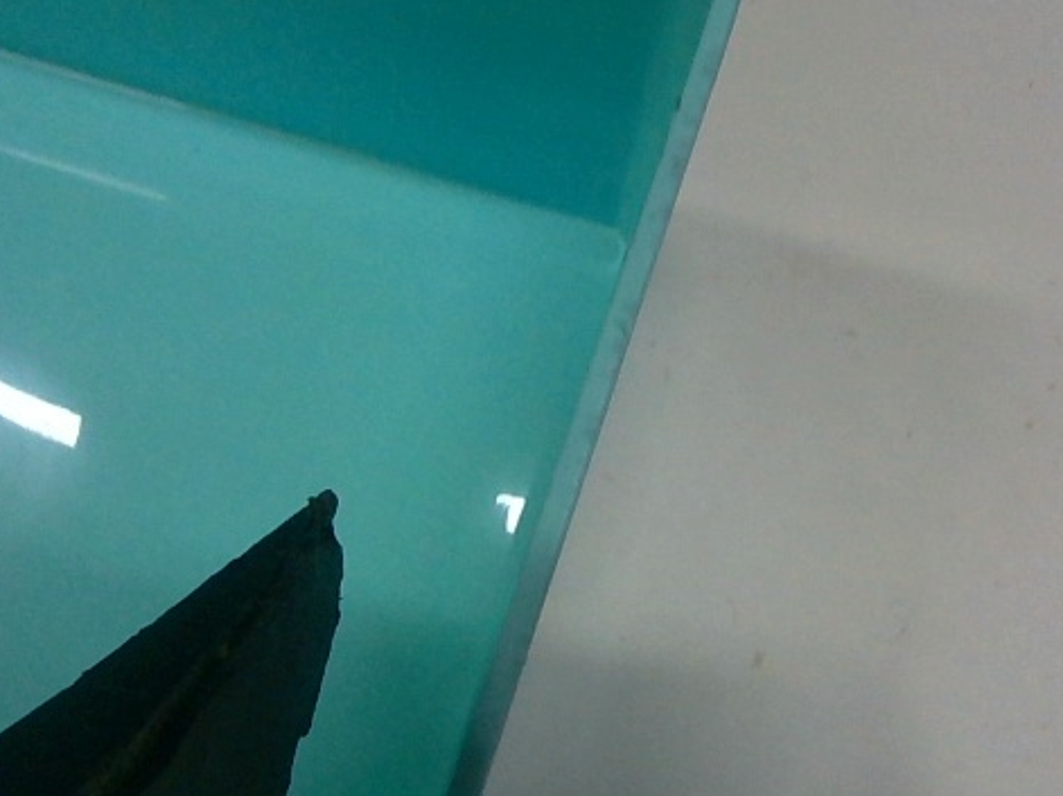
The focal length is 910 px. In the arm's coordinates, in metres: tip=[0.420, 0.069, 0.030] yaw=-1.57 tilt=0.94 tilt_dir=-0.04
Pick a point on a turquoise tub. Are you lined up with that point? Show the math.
Turquoise tub: pixel (299, 104)
Spot straight below the gripper: (653, 632)
Error right in the picture ≈ -0.087 m
Error up in the picture ≈ 0.116 m
Picture right, in the arm's axes = (cos(yaw), sin(yaw)) = (cos(-1.57), sin(-1.57)) = (0.001, -1.000)
Picture up, in the arm's axes = (-sin(yaw), cos(yaw)) = (1.000, 0.001)
Move = error right · picture right + error up · picture up = -0.087 · (0.001, -1.000) + 0.116 · (1.000, 0.001) = (0.116, 0.087) m
Target = tip + move = (0.420, 0.069) + (0.116, 0.087) = (0.536, 0.156) m
Length of the move = √(0.116² + 0.087²) = 0.145 m
Lined up (within 0.02 m)? 0.145 ≥ 0.02, so no
